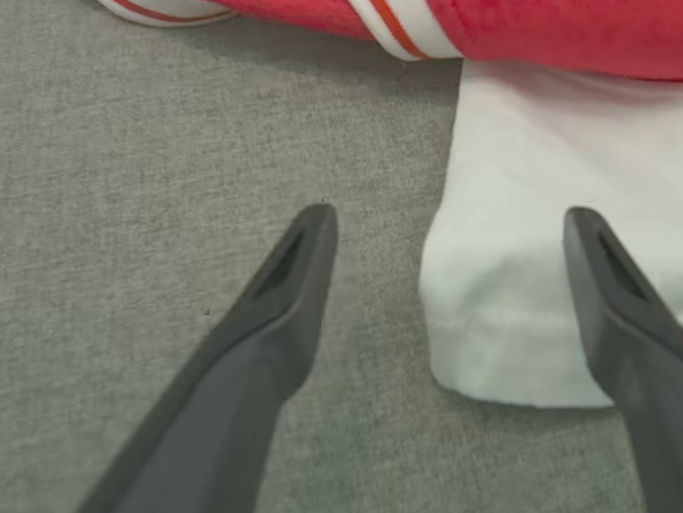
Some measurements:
Is pixel <418, 159> less than 80 mm out from the lens?
A: No B: Yes
-> A
What's the distance from my viewpoint to pixel <575, 463>?
A: 116 mm B: 63 mm
-> A
Measure pixel <267, 341> to pixel <317, 220>, straight line.
A: 13 mm B: 26 mm C: 4 mm D: 7 mm
-> B
Say the depth of pixel <22, 474>.
A: 72 mm B: 125 mm
-> B
